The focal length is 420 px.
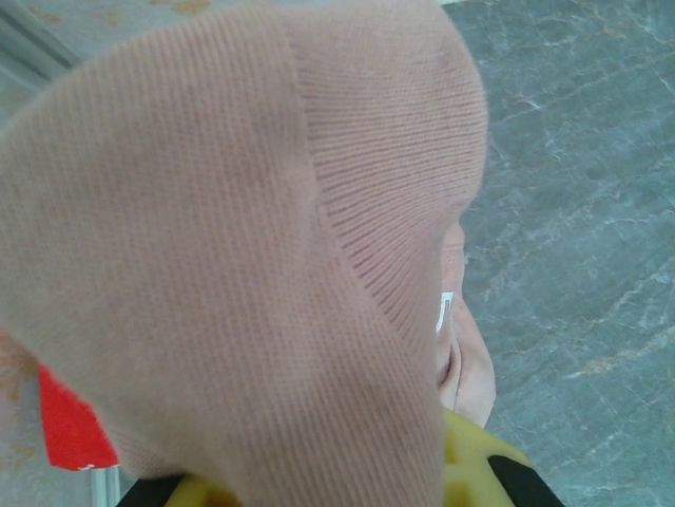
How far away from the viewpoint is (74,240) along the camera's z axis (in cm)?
5.8

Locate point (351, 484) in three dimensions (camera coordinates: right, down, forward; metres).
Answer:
(0.003, 0.034, 0.061)

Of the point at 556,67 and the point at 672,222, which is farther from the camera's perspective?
the point at 556,67

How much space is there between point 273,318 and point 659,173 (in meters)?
0.369

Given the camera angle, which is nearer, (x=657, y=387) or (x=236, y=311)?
(x=236, y=311)

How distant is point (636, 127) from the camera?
12.62 inches

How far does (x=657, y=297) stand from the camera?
11.97 inches

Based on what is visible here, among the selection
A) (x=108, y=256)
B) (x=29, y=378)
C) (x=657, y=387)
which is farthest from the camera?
(x=29, y=378)

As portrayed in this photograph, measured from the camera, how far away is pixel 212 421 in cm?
6.1

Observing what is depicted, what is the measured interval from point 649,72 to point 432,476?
39.3cm

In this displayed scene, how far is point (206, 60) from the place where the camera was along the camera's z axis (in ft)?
0.198

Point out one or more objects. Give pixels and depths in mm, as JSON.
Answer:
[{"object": "ribbed collar", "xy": [380, 233], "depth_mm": 71}, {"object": "salmon-pink t-shirt", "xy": [212, 265], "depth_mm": 60}]

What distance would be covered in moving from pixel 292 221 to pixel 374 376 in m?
0.027

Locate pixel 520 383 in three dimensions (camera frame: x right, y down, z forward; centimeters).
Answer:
(14.0, 9.6, 30.7)

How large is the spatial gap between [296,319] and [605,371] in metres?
0.325

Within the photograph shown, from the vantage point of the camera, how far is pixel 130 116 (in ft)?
0.190

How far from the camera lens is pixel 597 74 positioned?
32.9cm

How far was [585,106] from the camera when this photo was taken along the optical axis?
12.85 inches
